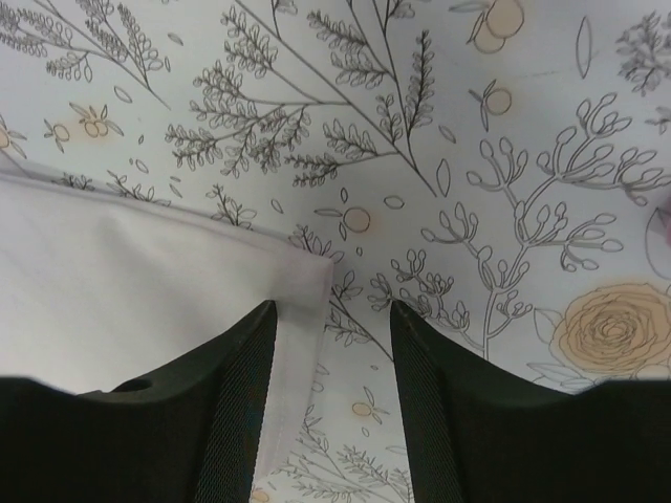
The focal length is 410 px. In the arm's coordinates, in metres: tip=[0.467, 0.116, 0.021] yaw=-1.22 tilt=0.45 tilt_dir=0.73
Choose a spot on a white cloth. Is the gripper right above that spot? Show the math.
White cloth: at (117, 285)
Where the gripper would land: (335, 299)
Offset right in the image ≈ -0.093 m
Offset up in the image ≈ -0.003 m
Image right, in the arm's axes = (cos(yaw), sin(yaw)) = (cos(-1.22), sin(-1.22)) = (0.344, -0.939)
Image up, in the arm's axes = (-sin(yaw), cos(yaw)) = (0.939, 0.344)
Move = offset right · image right + offset up · image up = -0.093 · (0.344, -0.939) + (-0.003) · (0.939, 0.344) = (-0.035, 0.086) m
New position = tip + move = (0.467, 0.116) + (-0.035, 0.086) = (0.432, 0.202) m
Distance to move = √((-0.035)² + 0.086²) = 0.093 m
Lined up (within 0.02 m)? 0.093 ≥ 0.02, so no
